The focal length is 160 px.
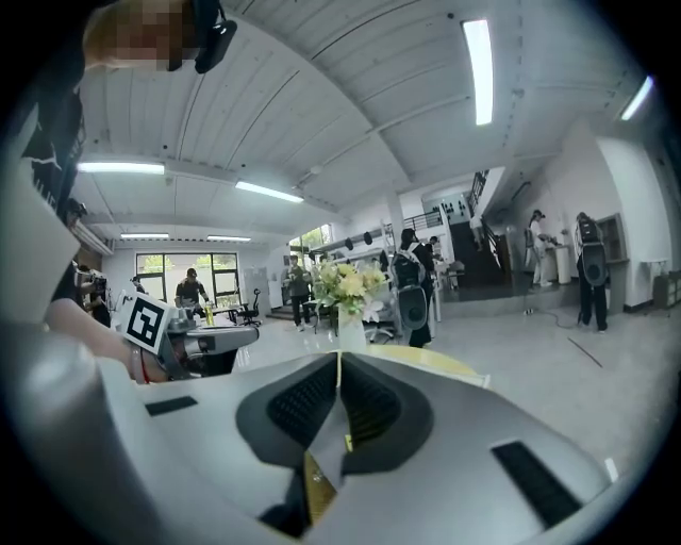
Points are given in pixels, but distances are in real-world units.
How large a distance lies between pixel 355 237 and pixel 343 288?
9.562ft

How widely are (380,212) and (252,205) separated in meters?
2.980

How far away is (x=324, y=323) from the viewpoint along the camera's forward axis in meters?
3.779

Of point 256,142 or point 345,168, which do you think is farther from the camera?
point 345,168

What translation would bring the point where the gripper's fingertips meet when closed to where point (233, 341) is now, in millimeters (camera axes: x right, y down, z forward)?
(-147, 41, 83)

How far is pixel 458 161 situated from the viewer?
228.3 cm

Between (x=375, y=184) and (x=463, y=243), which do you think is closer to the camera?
(x=375, y=184)

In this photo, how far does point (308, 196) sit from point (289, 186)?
541 millimetres

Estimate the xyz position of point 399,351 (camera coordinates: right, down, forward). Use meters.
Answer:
(0.192, 0.266, 0.502)

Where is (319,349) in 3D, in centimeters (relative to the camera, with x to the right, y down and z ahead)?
(-37.3, 119.0, 237.6)

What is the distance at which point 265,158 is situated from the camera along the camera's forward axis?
6.319ft

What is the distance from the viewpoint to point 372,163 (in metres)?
2.460

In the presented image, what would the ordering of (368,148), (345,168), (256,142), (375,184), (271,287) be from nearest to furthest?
(256,142) → (368,148) → (345,168) → (375,184) → (271,287)

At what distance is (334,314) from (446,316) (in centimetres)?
229.9

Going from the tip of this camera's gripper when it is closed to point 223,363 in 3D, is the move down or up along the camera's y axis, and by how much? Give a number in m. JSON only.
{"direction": "down", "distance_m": 0.093}

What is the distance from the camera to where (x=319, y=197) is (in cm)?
342.2

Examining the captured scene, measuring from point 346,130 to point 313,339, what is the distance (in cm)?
338.5

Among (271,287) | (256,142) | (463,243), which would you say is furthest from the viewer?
(271,287)

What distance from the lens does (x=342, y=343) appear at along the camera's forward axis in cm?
42.5

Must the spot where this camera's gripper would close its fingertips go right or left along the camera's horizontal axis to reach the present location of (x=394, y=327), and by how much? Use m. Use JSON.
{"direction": "right", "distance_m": 0.848}

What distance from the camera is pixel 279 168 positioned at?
2231 mm

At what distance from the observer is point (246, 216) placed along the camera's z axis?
3.414 m

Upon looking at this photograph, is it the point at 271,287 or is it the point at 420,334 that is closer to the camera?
the point at 420,334

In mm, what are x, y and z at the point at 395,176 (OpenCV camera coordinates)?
(1056, -1999, 2884)

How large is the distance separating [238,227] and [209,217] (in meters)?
0.866

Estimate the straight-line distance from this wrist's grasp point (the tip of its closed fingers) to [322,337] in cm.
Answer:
300.3

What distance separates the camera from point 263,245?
5.043m
